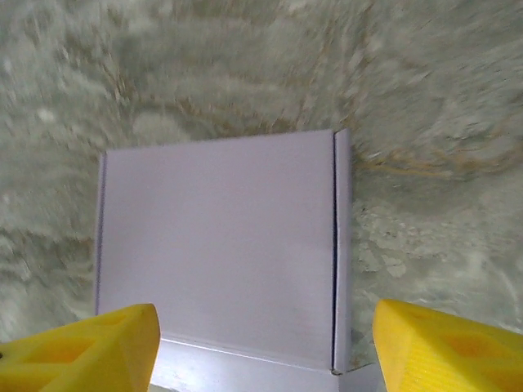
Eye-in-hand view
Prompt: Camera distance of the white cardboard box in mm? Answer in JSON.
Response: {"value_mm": 209}

